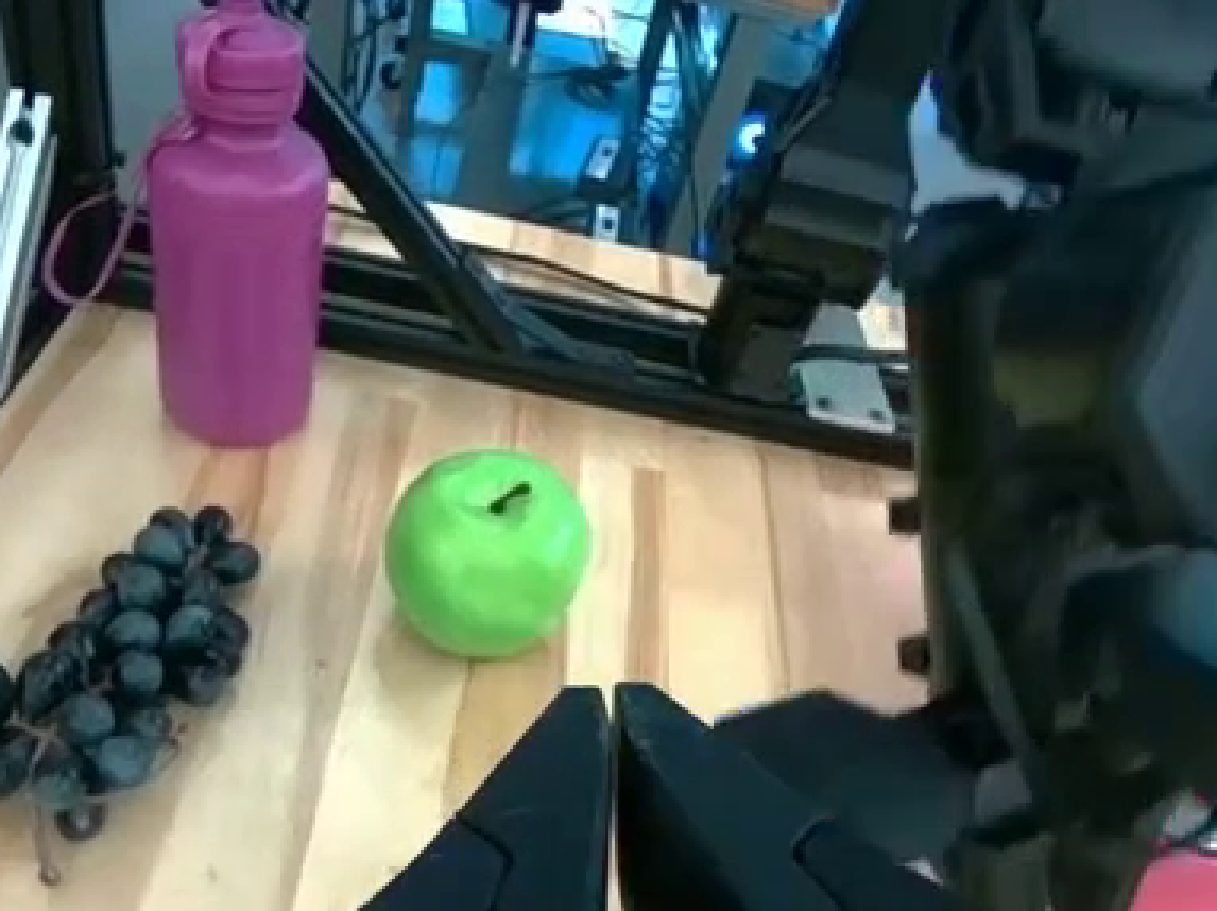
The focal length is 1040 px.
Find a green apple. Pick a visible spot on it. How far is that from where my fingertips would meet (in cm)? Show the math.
Where the fingertips would meet: at (630, 741), depth: about 10.9 cm
Green apple: at (489, 530), depth: about 38.8 cm
Ahead = object depth - fingertip depth = 38.8 - 10.9 = 27.9 cm
Right of the fingertips: about -2.6 cm
Down from the fingertips: about -3.1 cm
Straight-line distance = sqrt(ahead^2 + right^2 + down^2) = sqrt(27.9^2 + (-2.6)^2 + (-3.1)^2) = 28.2 cm
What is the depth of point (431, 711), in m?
0.407
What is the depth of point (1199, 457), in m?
0.172
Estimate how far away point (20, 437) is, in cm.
46.5
